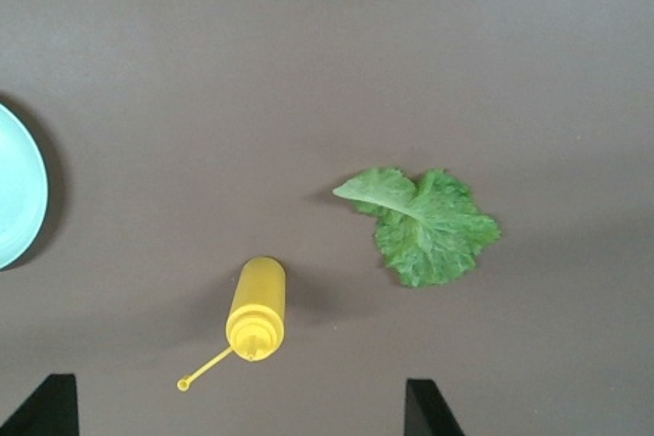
Q: Please report the distance between the fingertips and the yellow squeeze bottle. Use centimeters.
A: 28.9
Q: The lettuce leaf: nearer than 58 centimeters to the end effector's fingertips?
A: Yes
